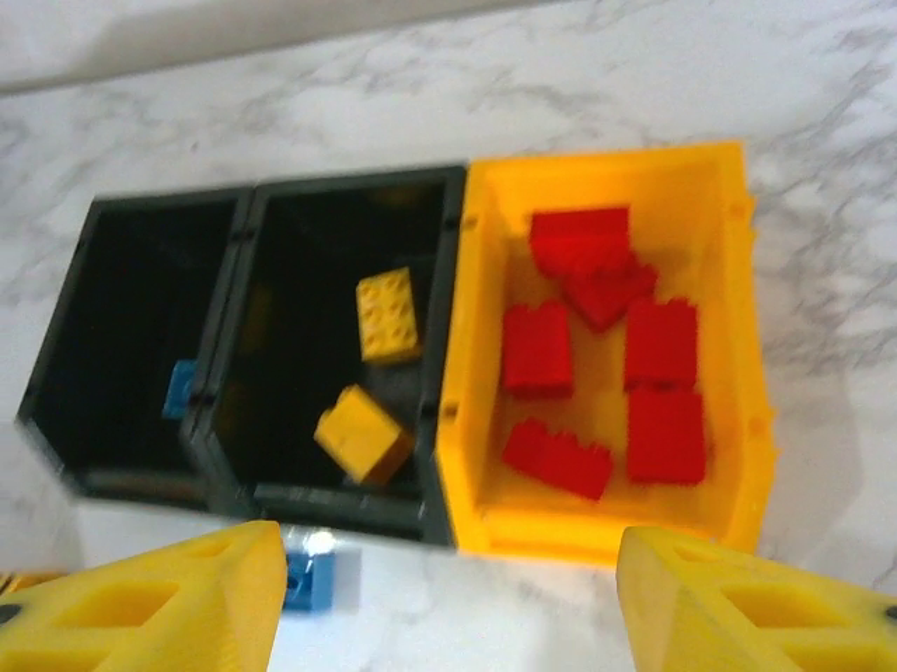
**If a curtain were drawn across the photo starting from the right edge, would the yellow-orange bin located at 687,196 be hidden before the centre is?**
Yes.

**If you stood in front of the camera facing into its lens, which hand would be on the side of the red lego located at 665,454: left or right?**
Left.

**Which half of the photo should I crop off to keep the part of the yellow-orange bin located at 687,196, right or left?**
Left.

